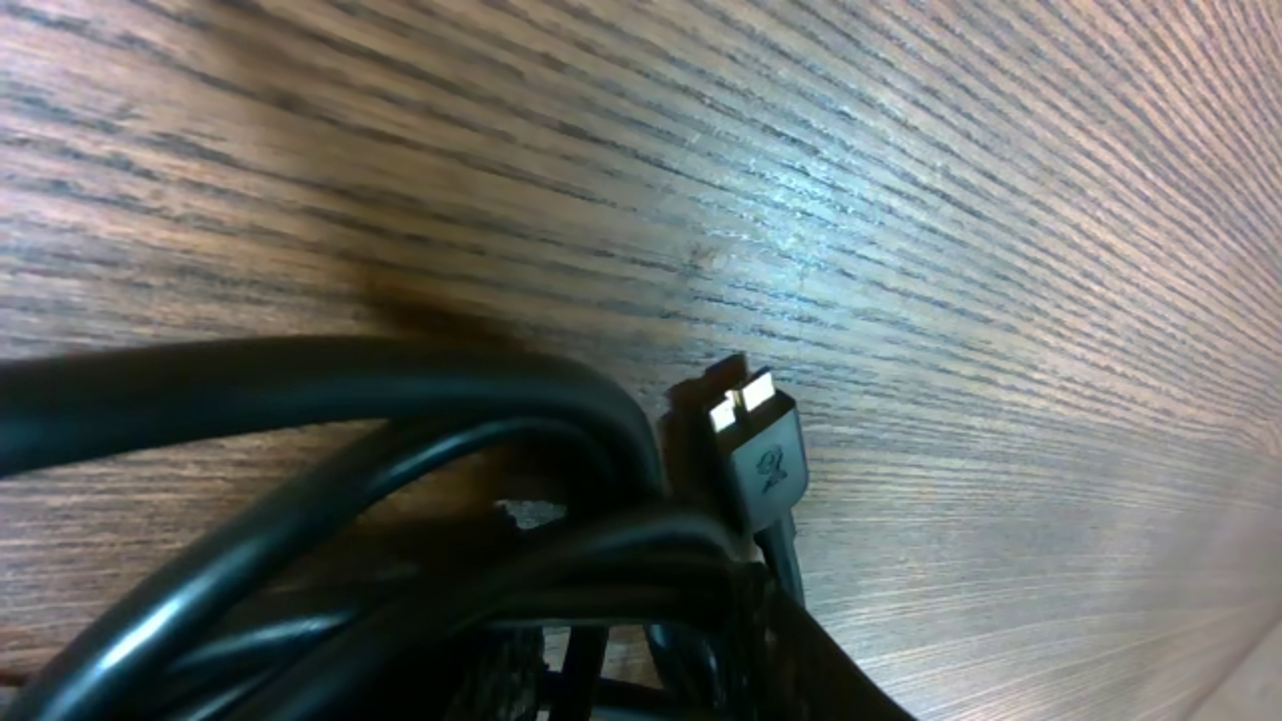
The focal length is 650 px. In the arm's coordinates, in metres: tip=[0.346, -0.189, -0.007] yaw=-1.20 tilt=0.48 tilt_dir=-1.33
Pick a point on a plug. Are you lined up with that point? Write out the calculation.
Plug: at (752, 433)
Going straight down, the gripper lands at: (635, 592)
Error right in the picture ≈ 0.021 m
Error up in the picture ≈ 0.021 m
Picture right, in the arm's axes = (cos(yaw), sin(yaw)) = (cos(-1.20), sin(-1.20)) = (0.362, -0.932)
Picture up, in the arm's axes = (-sin(yaw), cos(yaw)) = (0.932, 0.362)
Move = error right · picture right + error up · picture up = 0.021 · (0.362, -0.932) + 0.021 · (0.932, 0.362) = (0.027, -0.012) m
Target = tip + move = (0.346, -0.189) + (0.027, -0.012) = (0.373, -0.201) m
Distance to move = √(0.027² + (-0.012)²) = 0.030 m
Lined up (within 0.02 m)? 0.030 ≥ 0.02, so no
